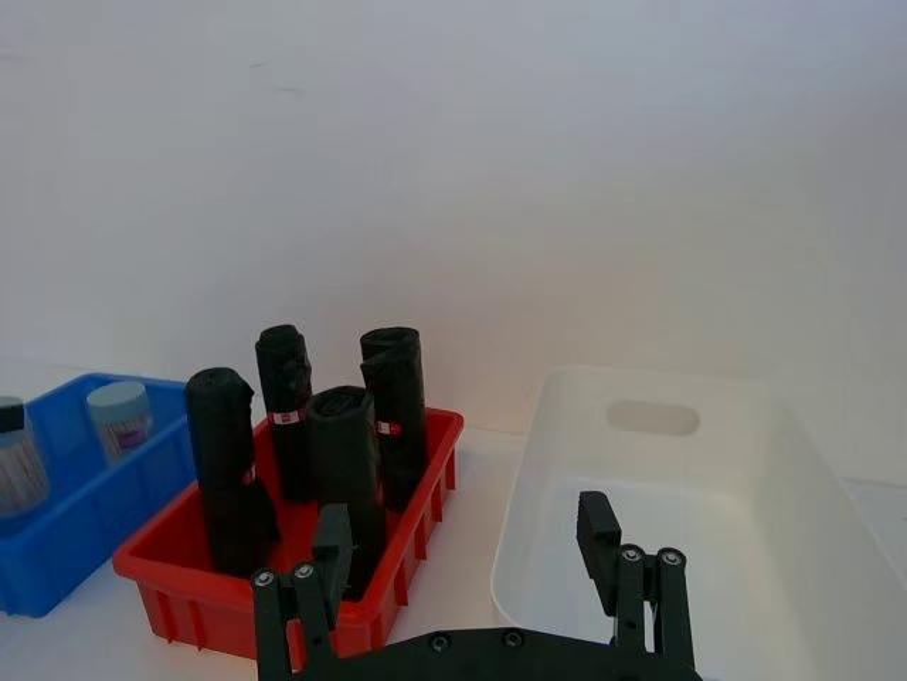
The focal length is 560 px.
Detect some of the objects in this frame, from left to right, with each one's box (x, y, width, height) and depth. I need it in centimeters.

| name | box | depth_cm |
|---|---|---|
| blue plastic basket | [0, 373, 194, 244] | 41.7 |
| clear plastic jar | [86, 382, 67, 82] | 51.6 |
| red plastic basket | [113, 409, 350, 259] | 34.5 |
| black garbage bag roll | [184, 367, 95, 210] | 39.6 |
| black garbage bag roll | [255, 325, 60, 177] | 45.0 |
| black garbage bag roll | [308, 386, 77, 214] | 33.5 |
| black garbage bag roll | [360, 328, 67, 184] | 43.1 |
| white plastic bin | [492, 367, 415, 314] | 38.7 |

